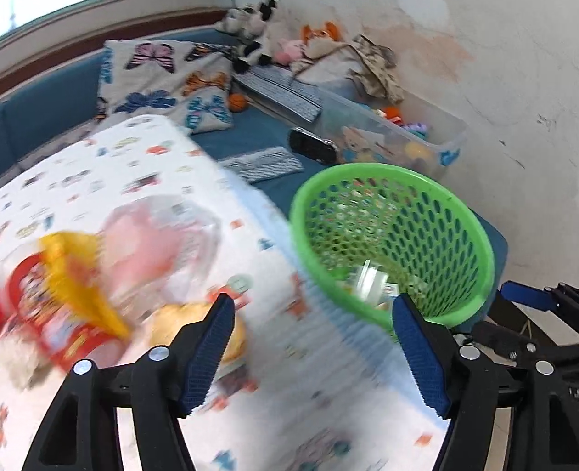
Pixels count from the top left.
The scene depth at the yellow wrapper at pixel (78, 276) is 0.17 m.
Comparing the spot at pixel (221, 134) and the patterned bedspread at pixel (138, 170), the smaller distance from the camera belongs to the patterned bedspread at pixel (138, 170).
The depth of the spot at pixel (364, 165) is 0.40 m.
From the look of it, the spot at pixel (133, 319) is 0.21 m from the camera.
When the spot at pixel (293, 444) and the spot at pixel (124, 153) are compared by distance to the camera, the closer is the spot at pixel (293, 444).
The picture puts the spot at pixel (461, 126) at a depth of 0.75 m.
